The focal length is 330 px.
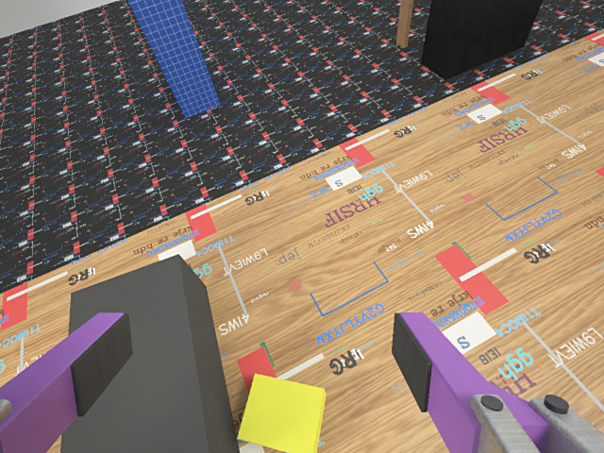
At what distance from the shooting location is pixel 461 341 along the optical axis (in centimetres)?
41.5

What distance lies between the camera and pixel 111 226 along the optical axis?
5.761 ft

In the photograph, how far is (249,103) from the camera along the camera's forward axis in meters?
2.23

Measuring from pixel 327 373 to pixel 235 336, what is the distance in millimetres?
133

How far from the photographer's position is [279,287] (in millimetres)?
486

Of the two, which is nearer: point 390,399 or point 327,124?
point 390,399

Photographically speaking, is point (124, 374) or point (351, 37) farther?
point (351, 37)

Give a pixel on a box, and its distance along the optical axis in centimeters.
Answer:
(283, 415), 35.6 centimeters

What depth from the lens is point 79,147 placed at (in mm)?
2182

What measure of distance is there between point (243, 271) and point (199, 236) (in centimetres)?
10.8

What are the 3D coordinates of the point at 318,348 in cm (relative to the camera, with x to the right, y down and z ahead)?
(2.1, 15.7, 43.1)

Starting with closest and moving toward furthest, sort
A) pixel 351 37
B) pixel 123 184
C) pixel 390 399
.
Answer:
1. pixel 390 399
2. pixel 123 184
3. pixel 351 37

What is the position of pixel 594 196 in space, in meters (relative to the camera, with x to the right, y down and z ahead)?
(0.444, -0.045, 0.508)

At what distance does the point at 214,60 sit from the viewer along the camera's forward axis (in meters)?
2.61

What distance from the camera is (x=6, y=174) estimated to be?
211.9 cm

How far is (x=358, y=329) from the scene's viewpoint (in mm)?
438

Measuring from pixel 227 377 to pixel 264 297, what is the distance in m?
0.11

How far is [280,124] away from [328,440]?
1.91 metres
